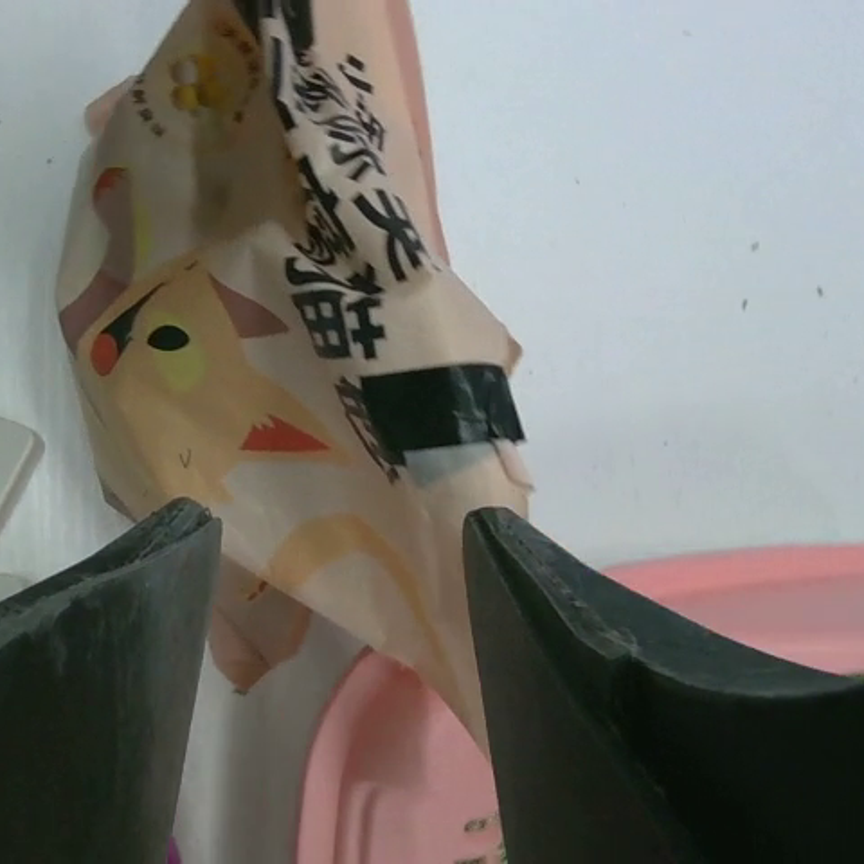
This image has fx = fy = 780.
Q1. the printed paper bag at pixel (296,359) less than 4 centimetres from the end effector fingertips
A1. no

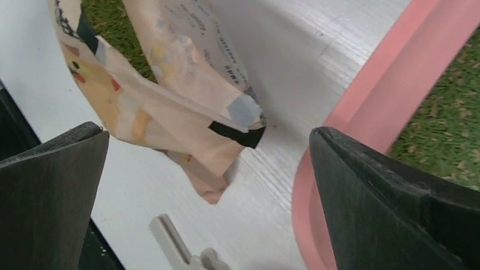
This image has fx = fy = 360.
Q2. the bag at pixel (190,116) less than 2 centimetres from the end effector fingertips
A2. no

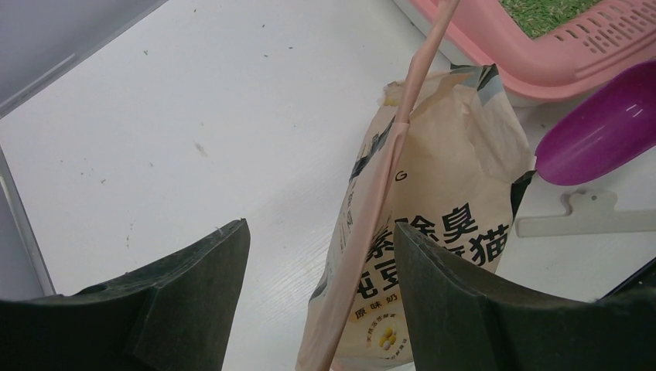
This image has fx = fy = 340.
Q3. the purple scoop at pixel (604,133) less than 20 centimetres from the end effector fingertips
A3. no

